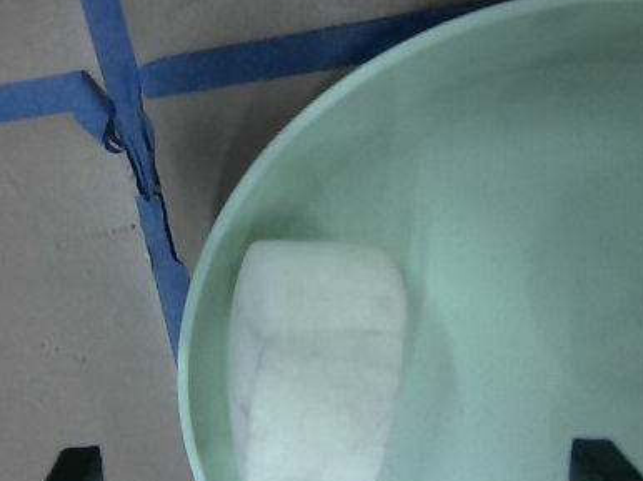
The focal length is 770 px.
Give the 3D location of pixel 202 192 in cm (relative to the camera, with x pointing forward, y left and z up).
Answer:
(20.3, 3.2, 1.3)

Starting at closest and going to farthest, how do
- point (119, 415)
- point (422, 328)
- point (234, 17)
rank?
point (234, 17), point (422, 328), point (119, 415)

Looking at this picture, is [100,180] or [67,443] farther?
[67,443]

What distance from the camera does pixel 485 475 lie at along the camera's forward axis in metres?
0.22

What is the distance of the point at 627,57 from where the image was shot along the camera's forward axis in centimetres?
17.0

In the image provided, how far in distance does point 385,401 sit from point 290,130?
0.06 metres

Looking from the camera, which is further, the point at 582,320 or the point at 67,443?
the point at 67,443

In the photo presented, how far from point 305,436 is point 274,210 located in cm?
5.1

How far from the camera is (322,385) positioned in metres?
0.16

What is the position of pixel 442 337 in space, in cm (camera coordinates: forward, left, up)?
(20.6, -3.1, -2.5)

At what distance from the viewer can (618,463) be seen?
0.462ft

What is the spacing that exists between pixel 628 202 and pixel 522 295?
34mm

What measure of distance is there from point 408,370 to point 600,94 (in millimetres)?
86

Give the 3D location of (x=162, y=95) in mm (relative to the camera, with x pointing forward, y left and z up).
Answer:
(193, 40, 37)

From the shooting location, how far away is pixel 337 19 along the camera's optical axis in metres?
0.18

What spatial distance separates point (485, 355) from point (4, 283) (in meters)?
0.14

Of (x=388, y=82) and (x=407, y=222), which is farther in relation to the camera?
(x=407, y=222)

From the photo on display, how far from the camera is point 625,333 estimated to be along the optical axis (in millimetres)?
201

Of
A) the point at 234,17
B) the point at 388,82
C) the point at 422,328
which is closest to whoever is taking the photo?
the point at 388,82

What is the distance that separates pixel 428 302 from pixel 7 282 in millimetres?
119

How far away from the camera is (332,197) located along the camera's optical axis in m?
0.19

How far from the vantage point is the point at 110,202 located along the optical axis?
0.20 metres

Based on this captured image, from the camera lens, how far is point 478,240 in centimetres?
19.5
